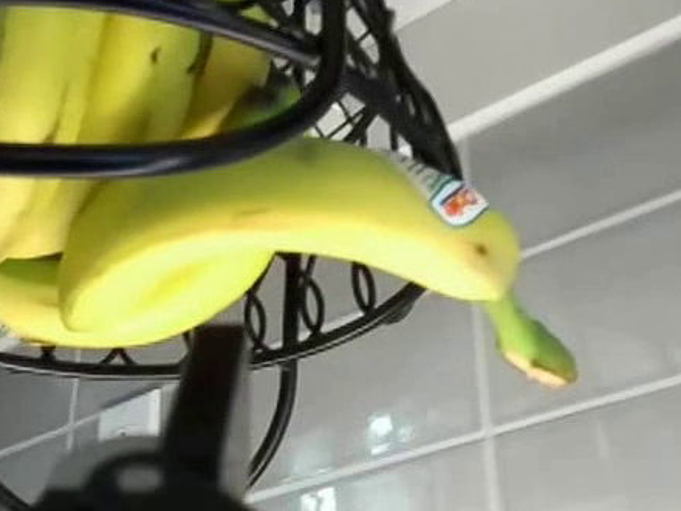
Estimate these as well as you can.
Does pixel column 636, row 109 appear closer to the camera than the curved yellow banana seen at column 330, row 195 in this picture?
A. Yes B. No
B. No

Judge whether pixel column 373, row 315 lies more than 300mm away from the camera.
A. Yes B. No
A. Yes

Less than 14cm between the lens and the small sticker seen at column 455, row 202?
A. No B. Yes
A. No

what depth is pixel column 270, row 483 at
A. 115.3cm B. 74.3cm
B. 74.3cm

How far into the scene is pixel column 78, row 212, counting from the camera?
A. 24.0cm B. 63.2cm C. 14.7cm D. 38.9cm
D. 38.9cm

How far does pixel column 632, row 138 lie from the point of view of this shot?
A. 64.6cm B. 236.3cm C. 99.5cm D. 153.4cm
A. 64.6cm

